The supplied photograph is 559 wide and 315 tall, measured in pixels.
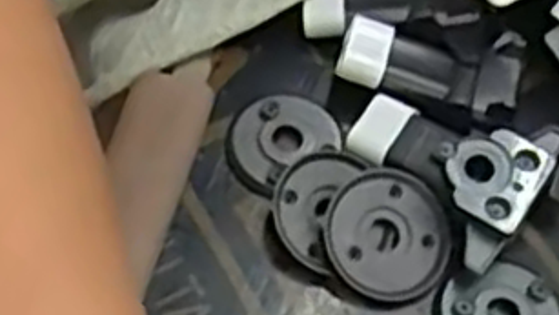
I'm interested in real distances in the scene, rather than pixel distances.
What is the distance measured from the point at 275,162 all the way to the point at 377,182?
37 mm

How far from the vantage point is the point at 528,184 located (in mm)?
378

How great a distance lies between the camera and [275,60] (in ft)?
1.414

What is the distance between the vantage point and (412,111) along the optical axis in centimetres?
40.4

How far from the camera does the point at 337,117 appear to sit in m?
0.411

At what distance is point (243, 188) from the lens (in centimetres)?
39.5

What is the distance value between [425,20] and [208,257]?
118 mm

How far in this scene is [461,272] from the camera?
1.265 feet

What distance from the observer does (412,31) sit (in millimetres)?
414

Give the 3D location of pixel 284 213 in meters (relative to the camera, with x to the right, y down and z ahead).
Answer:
(0.002, 0.019, 0.388)

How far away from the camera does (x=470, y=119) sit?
0.408m

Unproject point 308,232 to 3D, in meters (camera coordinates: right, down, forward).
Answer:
(0.010, 0.025, 0.387)

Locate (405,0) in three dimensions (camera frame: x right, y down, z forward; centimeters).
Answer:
(4.7, -5.9, 42.5)

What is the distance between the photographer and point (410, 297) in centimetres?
38.2
